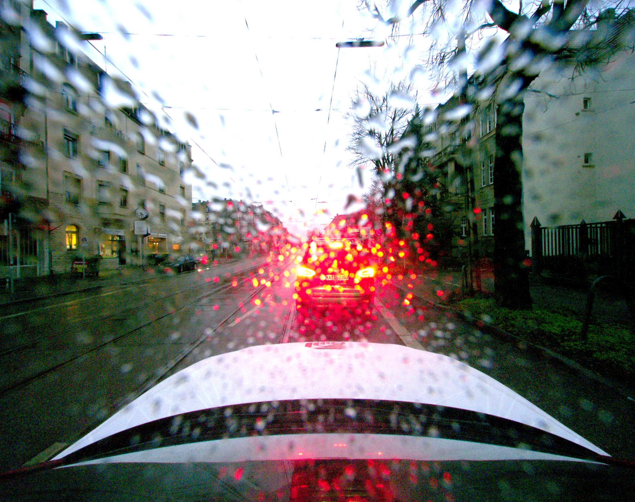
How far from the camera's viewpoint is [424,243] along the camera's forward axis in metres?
16.6

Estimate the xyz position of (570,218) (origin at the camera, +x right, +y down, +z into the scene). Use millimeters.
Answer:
(17612, -2201, 16905)

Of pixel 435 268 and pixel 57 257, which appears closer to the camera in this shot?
pixel 435 268

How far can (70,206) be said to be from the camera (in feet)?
61.6

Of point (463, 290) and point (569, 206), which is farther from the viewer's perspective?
point (569, 206)

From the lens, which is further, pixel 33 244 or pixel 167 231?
pixel 167 231

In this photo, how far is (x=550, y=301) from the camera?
20.6ft

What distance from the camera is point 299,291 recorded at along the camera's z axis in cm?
535

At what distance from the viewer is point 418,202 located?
19.2 meters

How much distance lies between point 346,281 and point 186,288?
831 cm

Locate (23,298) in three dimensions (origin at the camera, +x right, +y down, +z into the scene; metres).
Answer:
(-11.17, 1.79, 9.73)

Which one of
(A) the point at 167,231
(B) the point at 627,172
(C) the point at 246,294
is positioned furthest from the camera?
(A) the point at 167,231

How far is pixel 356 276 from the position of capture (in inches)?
208

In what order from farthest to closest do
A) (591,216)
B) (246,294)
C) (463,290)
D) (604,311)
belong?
(591,216), (246,294), (463,290), (604,311)

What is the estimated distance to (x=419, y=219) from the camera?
18.1m

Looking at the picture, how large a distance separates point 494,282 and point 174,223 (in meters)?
36.1

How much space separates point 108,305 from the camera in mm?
7673

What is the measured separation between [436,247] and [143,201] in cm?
2926

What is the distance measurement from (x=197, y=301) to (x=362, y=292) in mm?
5429

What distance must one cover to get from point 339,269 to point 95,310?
697 centimetres

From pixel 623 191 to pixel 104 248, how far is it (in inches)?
1521

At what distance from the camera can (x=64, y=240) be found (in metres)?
18.3

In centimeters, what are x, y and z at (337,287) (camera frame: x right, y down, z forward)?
(44, 76, 525)
